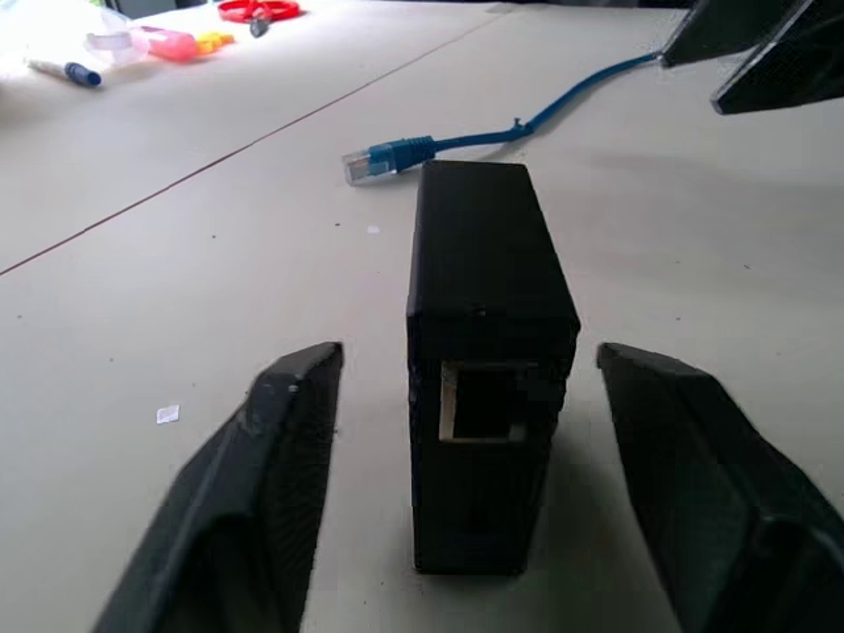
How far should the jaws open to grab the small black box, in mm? About 24 mm, judging by the image.
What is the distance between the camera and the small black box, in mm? Close to 76 mm.
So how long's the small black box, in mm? Roughly 86 mm at its longest.
